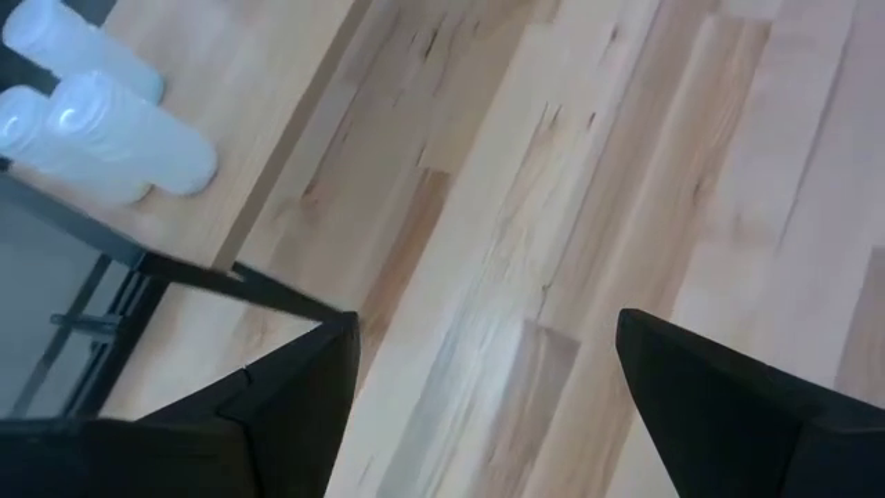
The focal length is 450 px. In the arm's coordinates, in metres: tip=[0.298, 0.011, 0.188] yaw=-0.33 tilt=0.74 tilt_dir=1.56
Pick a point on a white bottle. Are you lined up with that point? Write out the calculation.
White bottle: at (50, 35)
Spot straight below the gripper: (549, 383)
Error right in the picture ≈ -0.208 m
Error up in the picture ≈ 0.152 m
Picture right, in the arm's axes = (cos(yaw), sin(yaw)) = (cos(-0.33), sin(-0.33)) = (0.946, -0.324)
Picture up, in the arm's axes = (-sin(yaw), cos(yaw)) = (0.324, 0.946)
Move = error right * picture right + error up * picture up = -0.208 * (0.946, -0.324) + 0.152 * (0.324, 0.946) = (-0.148, 0.211) m
Goal = tip + move = (0.298, 0.011) + (-0.148, 0.211) = (0.150, 0.222) m
Distance to move = sqrt((-0.148)^2 + 0.211^2) = 0.258 m
Lined up (within 0.02 m)? 0.258 >= 0.02, so no
